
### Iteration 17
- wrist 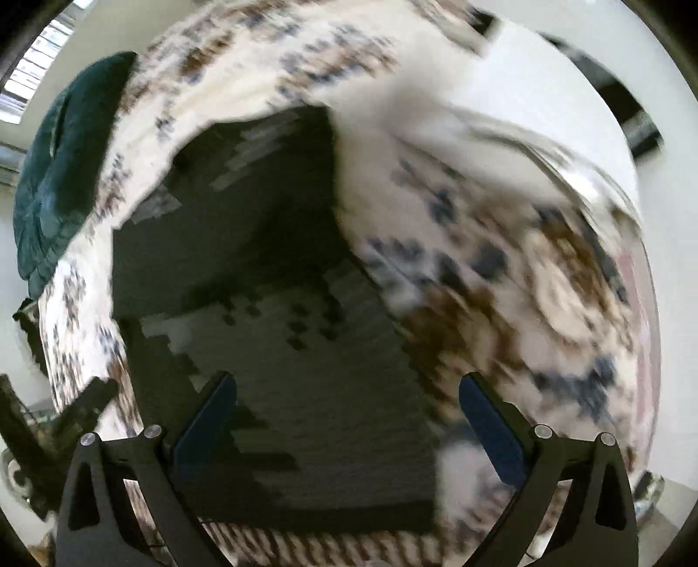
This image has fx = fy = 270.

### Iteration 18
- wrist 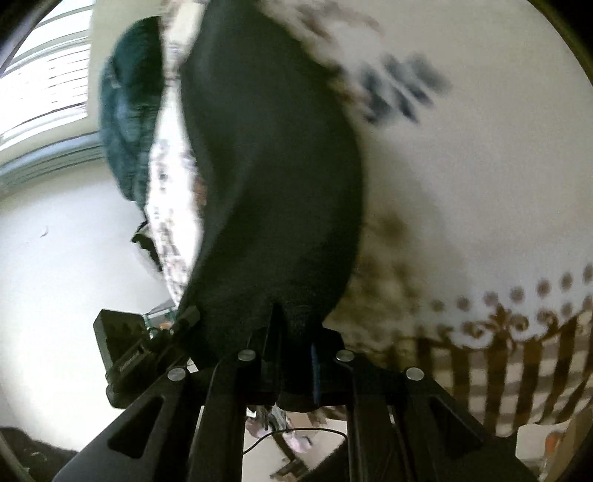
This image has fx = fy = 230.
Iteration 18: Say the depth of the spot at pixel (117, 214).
About 180.2cm.

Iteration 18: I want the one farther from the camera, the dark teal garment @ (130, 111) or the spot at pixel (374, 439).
The dark teal garment @ (130, 111).

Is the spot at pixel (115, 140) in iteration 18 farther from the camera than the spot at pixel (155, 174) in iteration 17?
Yep.

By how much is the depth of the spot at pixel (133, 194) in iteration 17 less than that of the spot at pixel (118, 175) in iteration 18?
50.3cm.

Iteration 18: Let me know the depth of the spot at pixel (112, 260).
About 165.3cm.

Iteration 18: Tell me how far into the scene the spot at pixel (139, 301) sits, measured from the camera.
About 170.1cm.

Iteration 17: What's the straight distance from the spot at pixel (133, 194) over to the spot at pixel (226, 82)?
About 31.4cm.

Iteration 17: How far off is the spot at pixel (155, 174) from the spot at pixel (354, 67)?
About 43.4cm.

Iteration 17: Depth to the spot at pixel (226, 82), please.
About 37.7cm.

